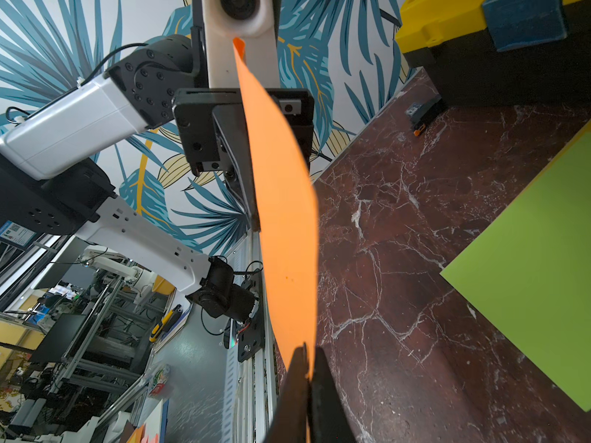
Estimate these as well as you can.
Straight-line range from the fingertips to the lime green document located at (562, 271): 271 millimeters.
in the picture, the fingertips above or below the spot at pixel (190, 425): Above.
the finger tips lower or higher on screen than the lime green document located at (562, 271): Lower.
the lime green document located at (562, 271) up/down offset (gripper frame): Down: 56 millimeters.
